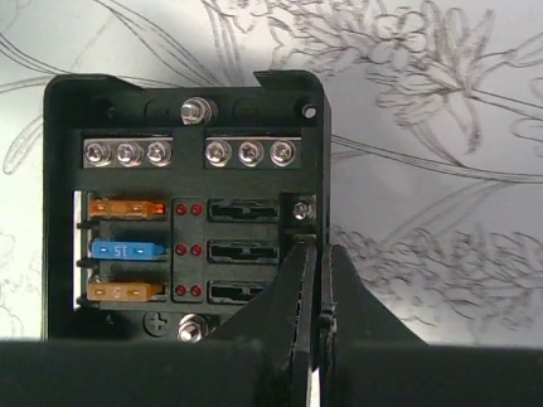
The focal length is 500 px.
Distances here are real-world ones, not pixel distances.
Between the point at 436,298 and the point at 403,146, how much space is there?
0.058m

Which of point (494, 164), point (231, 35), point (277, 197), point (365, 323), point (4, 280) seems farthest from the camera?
point (4, 280)

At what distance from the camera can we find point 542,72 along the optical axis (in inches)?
6.51

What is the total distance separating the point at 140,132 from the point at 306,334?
3.84 inches

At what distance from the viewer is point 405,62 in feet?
0.580

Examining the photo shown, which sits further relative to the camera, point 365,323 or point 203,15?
point 203,15

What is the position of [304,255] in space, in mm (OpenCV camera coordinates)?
(9, 13, 129)

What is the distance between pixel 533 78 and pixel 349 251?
0.300 ft

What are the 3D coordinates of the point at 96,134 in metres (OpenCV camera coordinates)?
(-0.054, -0.022, 0.160)

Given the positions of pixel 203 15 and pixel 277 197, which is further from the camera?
pixel 203 15

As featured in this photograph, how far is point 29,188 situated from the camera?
21.9 cm

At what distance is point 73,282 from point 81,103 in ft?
0.186

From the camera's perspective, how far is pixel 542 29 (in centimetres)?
16.4

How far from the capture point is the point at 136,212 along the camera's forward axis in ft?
0.504

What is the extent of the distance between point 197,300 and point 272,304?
6.4cm

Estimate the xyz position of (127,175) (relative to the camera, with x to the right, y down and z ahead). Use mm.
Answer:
(-44, -9, 159)

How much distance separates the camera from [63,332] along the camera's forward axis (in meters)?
0.162

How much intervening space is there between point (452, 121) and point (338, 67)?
47 mm

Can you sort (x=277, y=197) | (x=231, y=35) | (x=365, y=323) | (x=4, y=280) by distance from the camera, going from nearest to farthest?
(x=365, y=323), (x=277, y=197), (x=231, y=35), (x=4, y=280)

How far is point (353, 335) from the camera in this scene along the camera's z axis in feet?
0.262

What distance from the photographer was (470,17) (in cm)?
17.0

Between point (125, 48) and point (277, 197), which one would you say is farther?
point (125, 48)

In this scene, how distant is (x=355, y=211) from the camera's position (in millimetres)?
186
